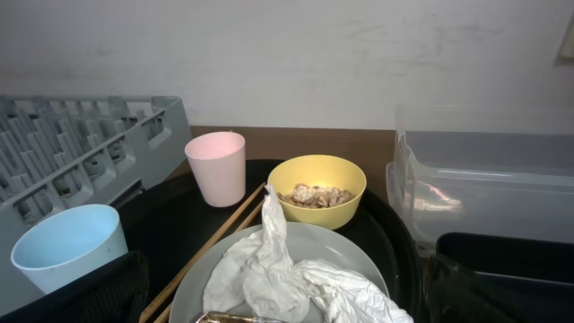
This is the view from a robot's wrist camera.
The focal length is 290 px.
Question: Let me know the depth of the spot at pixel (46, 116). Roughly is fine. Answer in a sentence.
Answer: The camera sees the spot at pixel (46, 116) at a depth of 605 millimeters.

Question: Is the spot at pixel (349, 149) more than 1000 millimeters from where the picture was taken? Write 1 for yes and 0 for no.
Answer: 0

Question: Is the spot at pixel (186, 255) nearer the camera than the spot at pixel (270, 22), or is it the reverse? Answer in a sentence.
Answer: Looking at the spot at pixel (186, 255) and the spot at pixel (270, 22), the camera sits closer to the spot at pixel (186, 255).

